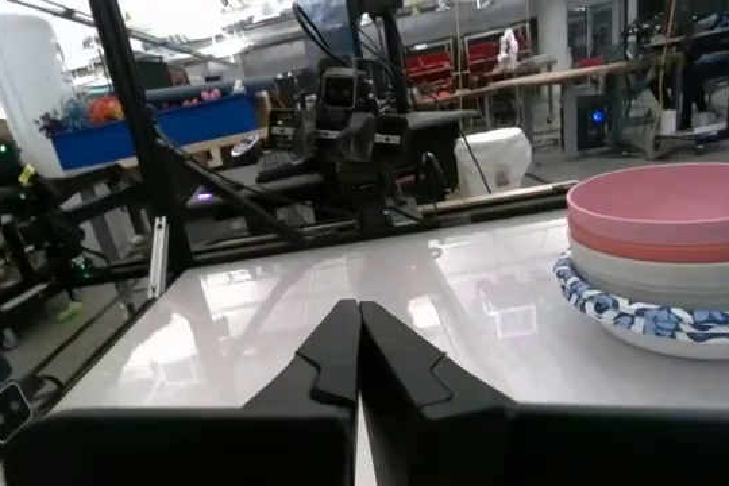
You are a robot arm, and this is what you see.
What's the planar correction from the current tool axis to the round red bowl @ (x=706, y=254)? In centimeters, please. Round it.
Right: 26 cm; down: 6 cm
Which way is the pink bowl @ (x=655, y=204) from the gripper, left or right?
Right
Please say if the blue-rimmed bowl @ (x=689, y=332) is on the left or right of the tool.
Right
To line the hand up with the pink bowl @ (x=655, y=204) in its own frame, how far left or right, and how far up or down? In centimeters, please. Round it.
Right: 32 cm; down: 5 cm
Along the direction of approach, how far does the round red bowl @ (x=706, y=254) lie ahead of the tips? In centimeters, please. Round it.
19 cm
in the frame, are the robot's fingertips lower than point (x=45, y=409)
Nope
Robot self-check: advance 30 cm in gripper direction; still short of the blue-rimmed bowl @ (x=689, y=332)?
Nope
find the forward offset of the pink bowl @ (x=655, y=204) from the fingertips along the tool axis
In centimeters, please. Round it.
31 cm
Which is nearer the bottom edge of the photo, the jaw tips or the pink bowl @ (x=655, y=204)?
The jaw tips
